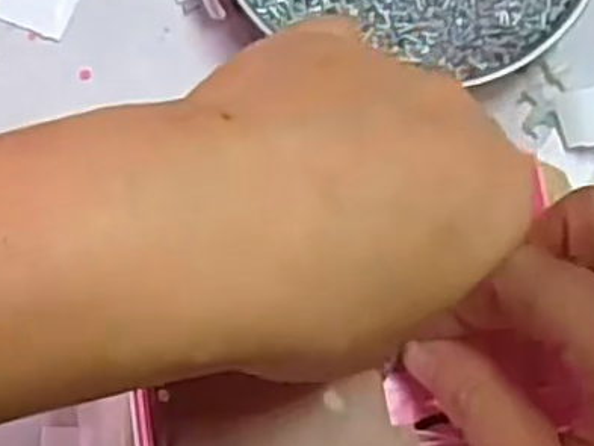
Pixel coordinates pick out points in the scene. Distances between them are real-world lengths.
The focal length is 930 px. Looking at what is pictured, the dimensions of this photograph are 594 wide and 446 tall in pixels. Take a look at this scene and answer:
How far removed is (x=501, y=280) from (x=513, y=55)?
0.383 feet

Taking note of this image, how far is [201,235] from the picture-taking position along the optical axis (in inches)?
6.55

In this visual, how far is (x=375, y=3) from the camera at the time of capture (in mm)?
344

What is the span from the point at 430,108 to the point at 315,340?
6.2cm

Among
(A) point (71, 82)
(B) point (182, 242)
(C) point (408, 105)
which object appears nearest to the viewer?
(B) point (182, 242)

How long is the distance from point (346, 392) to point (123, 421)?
0.219 ft

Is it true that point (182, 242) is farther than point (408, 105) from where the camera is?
No

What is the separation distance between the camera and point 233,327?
171 mm

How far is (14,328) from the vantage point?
147 millimetres

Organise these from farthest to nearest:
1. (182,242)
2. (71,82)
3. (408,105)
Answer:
(71,82)
(408,105)
(182,242)

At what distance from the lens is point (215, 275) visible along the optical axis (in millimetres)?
167

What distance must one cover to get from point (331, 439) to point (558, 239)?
84 millimetres

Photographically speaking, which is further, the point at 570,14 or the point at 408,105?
the point at 570,14

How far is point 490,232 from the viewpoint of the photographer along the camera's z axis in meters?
0.211

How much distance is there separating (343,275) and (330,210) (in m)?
0.013

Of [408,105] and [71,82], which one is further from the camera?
[71,82]

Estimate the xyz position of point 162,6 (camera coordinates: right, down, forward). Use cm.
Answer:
(-5.0, -8.1, 34.5)

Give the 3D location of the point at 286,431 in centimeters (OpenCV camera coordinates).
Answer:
(-0.4, 6.1, 27.6)

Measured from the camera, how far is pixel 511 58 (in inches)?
13.45

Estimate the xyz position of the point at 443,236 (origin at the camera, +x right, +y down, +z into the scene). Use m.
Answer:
(0.029, 0.003, 0.200)

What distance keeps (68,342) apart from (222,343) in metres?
0.031

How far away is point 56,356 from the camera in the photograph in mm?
152

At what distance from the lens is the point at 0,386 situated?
14.8 centimetres
